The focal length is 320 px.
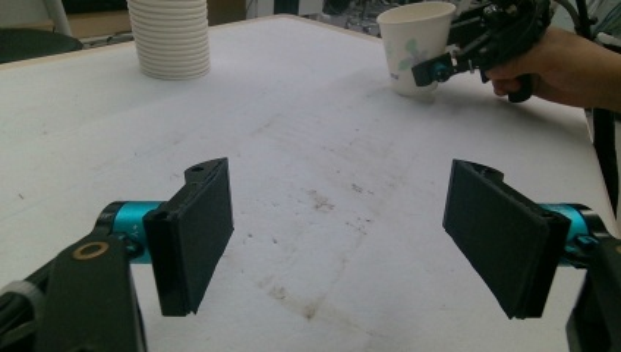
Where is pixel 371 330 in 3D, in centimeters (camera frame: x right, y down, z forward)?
(2.7, 7.0, 14.2)

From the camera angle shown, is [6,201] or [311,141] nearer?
[6,201]

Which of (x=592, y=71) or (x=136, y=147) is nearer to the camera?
(x=136, y=147)

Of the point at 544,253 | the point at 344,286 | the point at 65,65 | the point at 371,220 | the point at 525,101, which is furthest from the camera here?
the point at 525,101

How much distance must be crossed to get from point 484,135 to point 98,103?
357 mm

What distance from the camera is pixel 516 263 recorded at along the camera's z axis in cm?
7.5

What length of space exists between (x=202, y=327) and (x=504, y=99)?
433mm

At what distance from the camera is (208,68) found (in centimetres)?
35.1

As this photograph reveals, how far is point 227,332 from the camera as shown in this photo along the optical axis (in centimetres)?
13.5

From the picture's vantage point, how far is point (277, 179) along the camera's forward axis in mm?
219

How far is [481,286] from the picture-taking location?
16.8 cm

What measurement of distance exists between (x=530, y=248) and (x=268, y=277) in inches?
4.60

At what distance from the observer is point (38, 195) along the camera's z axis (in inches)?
7.13

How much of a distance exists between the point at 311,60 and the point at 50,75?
0.284 metres

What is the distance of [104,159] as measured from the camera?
21.4cm

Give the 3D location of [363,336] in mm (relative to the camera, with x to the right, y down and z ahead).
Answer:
(24, 71, 140)

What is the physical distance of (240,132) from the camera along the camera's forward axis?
0.855 feet

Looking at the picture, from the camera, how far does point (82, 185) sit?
0.631ft

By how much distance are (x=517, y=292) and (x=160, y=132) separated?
0.247 metres

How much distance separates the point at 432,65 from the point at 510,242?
11.26 inches

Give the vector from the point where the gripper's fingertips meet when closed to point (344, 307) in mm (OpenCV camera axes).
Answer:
(7, 54, 36)

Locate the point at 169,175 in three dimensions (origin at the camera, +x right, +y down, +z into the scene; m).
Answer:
(-0.093, 0.000, 0.209)

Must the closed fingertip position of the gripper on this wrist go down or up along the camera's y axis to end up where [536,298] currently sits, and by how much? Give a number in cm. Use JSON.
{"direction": "down", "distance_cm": 2.0}

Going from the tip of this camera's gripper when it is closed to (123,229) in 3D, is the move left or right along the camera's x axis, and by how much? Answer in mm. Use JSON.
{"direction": "left", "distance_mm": 54}

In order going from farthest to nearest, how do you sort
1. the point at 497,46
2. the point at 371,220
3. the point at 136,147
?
the point at 497,46 → the point at 136,147 → the point at 371,220

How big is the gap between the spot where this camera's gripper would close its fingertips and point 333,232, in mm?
78

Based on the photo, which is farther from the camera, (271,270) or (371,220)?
(371,220)
